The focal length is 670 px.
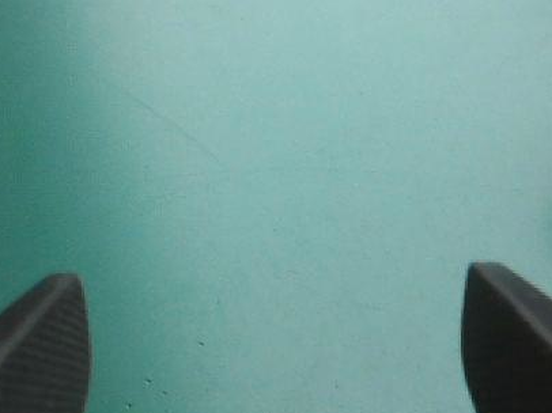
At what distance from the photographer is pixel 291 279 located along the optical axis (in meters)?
0.369

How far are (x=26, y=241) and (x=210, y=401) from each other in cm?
14.3

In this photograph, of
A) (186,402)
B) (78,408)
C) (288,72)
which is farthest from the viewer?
(288,72)

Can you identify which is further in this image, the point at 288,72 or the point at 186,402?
the point at 288,72

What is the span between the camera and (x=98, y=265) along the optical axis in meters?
0.377

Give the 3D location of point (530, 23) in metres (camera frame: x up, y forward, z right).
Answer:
(0.132, 0.480, 0.184)

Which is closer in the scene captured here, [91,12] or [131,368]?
[131,368]

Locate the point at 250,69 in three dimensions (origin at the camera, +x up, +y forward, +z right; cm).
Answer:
(9.6, 46.4, -1.8)

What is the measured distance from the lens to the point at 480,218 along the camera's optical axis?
387mm

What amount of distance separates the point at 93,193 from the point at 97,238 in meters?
0.033

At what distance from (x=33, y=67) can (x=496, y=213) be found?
0.327 metres

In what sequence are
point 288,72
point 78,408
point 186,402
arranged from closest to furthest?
point 78,408 → point 186,402 → point 288,72

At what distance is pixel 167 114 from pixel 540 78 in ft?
0.821

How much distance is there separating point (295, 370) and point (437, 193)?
5.31 inches

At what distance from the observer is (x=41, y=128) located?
1.437 ft

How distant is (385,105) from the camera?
1.442 ft

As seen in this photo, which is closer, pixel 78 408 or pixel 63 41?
pixel 78 408

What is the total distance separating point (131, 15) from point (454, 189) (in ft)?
0.900

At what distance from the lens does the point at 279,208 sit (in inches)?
15.57

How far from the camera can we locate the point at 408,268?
0.371 meters

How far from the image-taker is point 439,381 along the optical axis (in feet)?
1.101

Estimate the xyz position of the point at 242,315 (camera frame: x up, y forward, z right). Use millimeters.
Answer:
(-57, 358, -17)

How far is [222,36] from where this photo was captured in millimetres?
484
